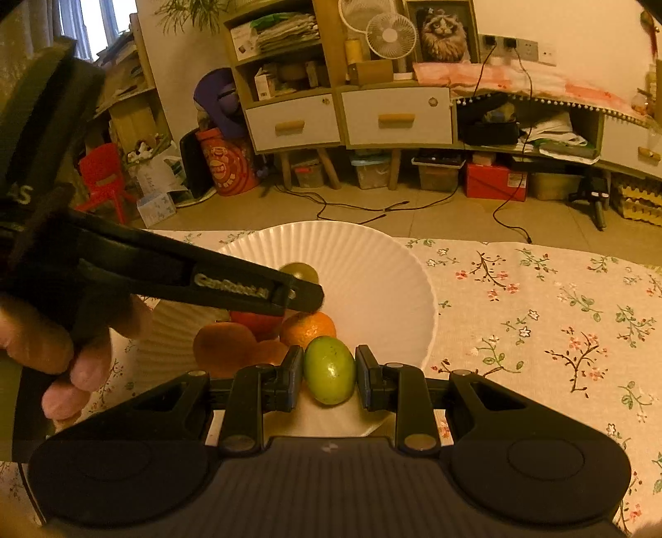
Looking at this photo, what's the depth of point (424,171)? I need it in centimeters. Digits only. 102.5
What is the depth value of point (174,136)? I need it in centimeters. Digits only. 154.7
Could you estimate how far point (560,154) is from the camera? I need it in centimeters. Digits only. 71.6
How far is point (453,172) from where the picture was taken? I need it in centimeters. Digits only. 98.9
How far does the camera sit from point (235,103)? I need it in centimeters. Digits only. 109.1
